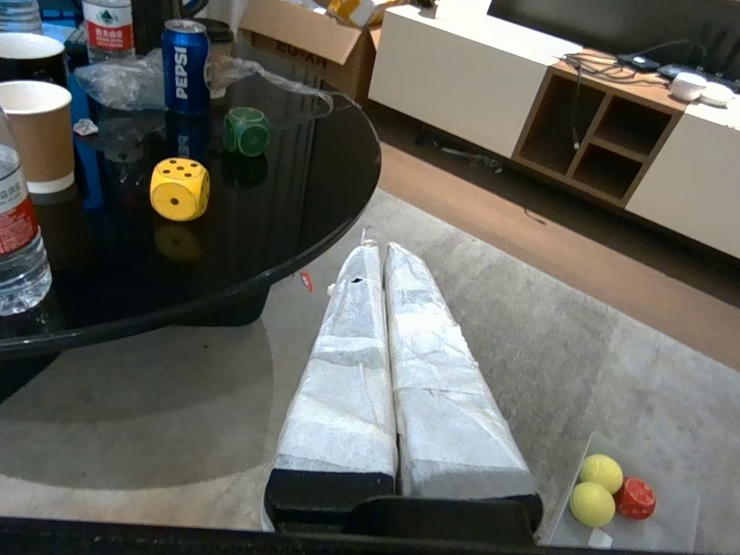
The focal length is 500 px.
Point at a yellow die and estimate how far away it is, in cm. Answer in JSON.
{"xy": [179, 189], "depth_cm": 49.5}
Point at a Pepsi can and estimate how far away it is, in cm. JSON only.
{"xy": [186, 66], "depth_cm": 67.8}
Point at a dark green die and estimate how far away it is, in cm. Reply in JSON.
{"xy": [247, 130], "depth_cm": 63.0}
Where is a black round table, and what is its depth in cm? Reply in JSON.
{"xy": [270, 231], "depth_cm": 53.0}
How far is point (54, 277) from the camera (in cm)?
43.1
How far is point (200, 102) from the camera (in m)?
0.725
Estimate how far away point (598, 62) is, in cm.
151.8
